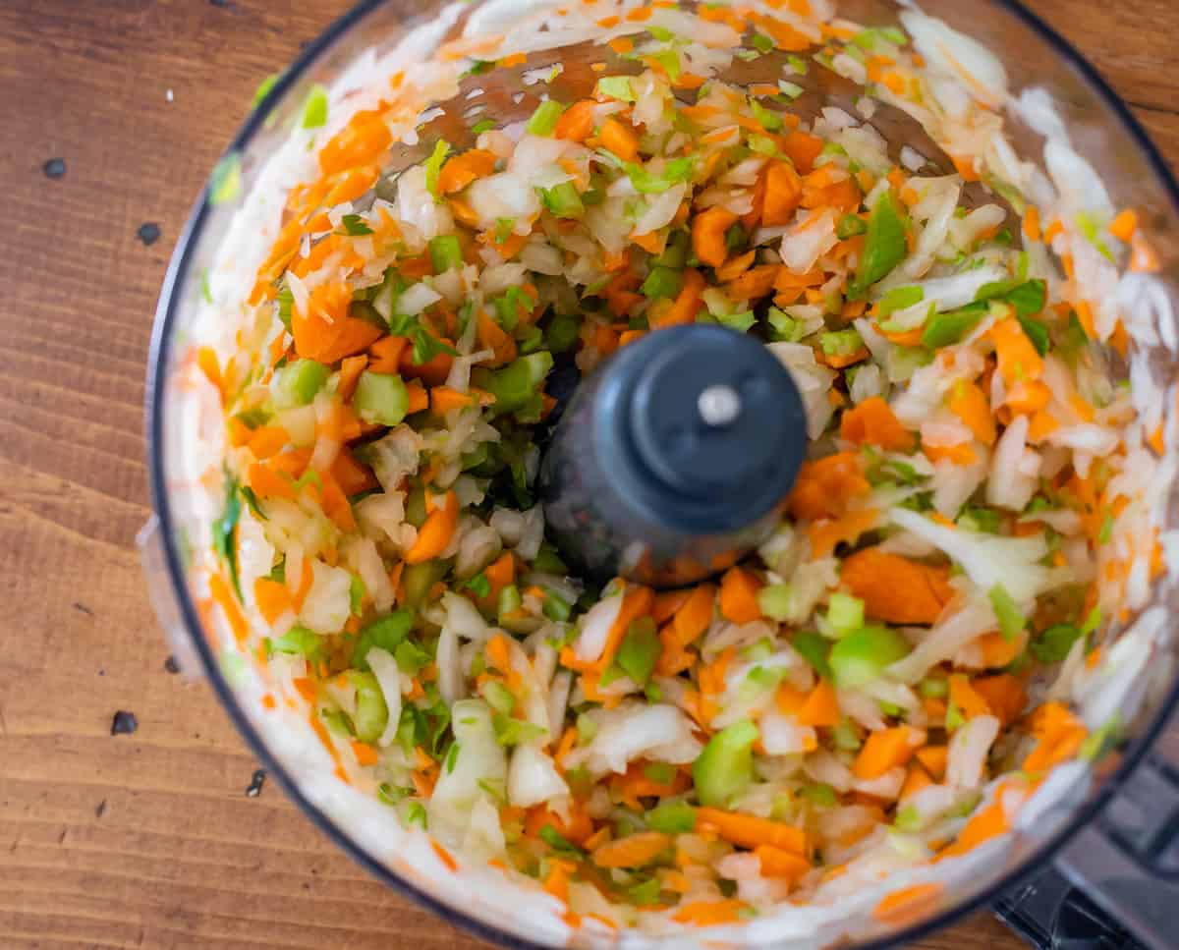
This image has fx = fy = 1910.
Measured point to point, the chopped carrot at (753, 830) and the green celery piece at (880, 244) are 4.8 inches apart.
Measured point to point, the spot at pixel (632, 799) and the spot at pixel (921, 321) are 4.5 inches apart.
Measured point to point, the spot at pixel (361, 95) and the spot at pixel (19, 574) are 5.7 inches apart.
